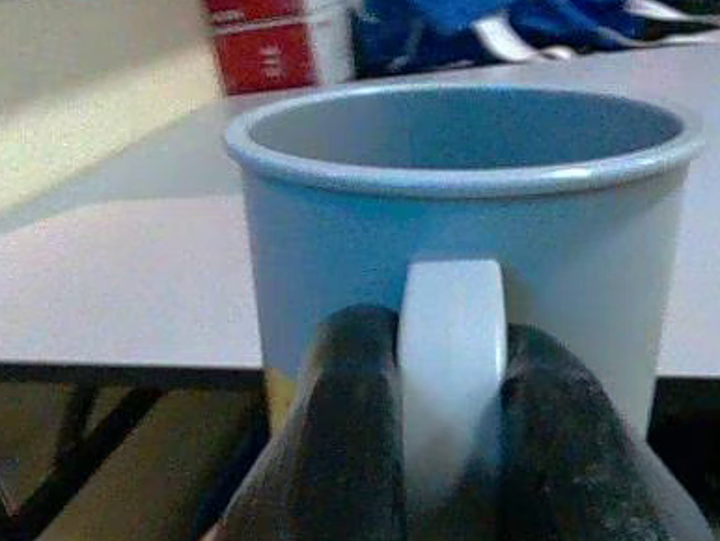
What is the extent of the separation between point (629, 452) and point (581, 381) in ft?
0.034

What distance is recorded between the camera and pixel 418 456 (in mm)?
77

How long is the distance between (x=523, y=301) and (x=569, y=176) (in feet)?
0.060

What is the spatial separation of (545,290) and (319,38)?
3.107 feet

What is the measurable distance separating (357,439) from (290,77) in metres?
0.977

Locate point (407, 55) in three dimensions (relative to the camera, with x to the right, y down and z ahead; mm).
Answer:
(64, -288, 1022)

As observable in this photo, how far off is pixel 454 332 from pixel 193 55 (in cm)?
97.1

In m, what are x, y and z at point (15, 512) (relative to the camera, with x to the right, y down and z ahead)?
(-0.304, 0.214, 0.664)

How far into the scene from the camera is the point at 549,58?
37.29 inches

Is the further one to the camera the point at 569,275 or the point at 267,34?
the point at 267,34

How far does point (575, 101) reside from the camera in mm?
148

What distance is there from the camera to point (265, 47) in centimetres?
99.7

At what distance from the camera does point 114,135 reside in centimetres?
87.2

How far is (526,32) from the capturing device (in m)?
0.976

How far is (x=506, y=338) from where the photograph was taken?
8.5 centimetres

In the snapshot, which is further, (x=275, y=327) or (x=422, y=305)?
(x=275, y=327)

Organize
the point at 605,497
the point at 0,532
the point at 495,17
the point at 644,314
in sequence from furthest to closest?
the point at 495,17 > the point at 0,532 > the point at 644,314 > the point at 605,497

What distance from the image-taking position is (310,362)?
83mm

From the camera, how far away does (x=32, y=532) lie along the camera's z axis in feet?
2.226

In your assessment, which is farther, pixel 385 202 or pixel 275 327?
pixel 275 327

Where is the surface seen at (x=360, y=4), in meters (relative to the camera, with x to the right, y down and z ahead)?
(0.002, -0.375, 1.082)

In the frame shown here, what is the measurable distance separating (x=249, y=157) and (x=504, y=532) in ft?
0.223

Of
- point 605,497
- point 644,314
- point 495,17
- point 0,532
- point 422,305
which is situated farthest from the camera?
point 495,17
